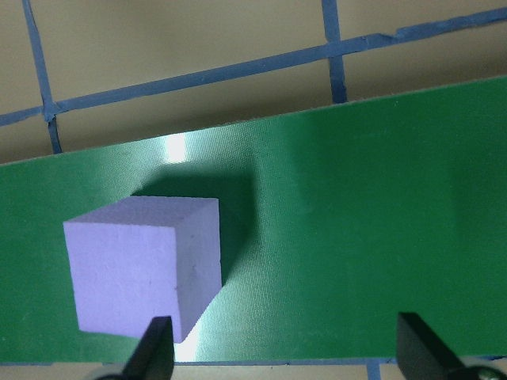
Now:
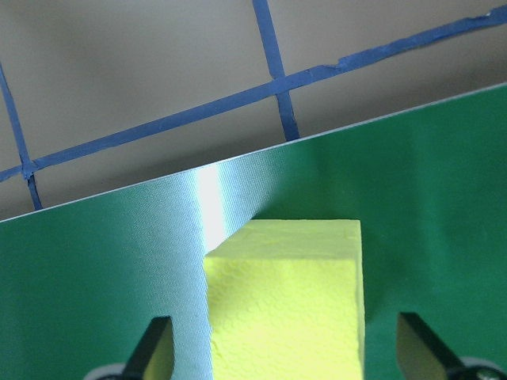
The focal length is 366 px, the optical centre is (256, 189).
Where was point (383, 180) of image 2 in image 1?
[450, 145]
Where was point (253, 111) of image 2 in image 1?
[303, 72]
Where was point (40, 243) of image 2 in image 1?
[80, 184]
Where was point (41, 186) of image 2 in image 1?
[63, 130]
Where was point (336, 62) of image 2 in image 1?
[393, 32]
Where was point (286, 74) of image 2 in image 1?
[341, 39]
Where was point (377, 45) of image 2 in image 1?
[436, 20]
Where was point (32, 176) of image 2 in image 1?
[53, 119]
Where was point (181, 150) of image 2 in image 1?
[223, 104]
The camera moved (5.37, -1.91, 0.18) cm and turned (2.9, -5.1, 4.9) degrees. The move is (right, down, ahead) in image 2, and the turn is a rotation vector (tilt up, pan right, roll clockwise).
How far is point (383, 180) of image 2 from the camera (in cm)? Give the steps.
In image 1: (450, 145)
Lens distortion: small
Corrected for the turn = (450, 145) rotated by (-2.9, 5.1, -4.9) degrees = (489, 143)
Disparity in x = 489 - 383 = 106 px
Pixels from centre = 489 - 256 = 233 px
Depth = (focal length * move right - pixels from centre * move ahead) / disparity = (366 * 5.37 - 233 * 0.18) / 106 = (1965.42 - 41.94) / 106 = 1923.48 / 106 = 18.1 cm
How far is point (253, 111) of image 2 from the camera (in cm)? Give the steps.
In image 1: (303, 72)
Lens distortion: small
Corrected for the turn = (303, 72) rotated by (-2.9, 5.1, -4.9) degrees = (326, 86)
Disparity in x = 326 - 253 = 73 px
Pixels from centre = 326 - 256 = 70 px
Depth = (focal length * move right - pixels from centre * move ahead) / disparity = (366 * 5.37 - 70 * 0.18) / 73 = (1965.42 - 12.6) / 73 = 1952.82 / 73 = 26.8 cm
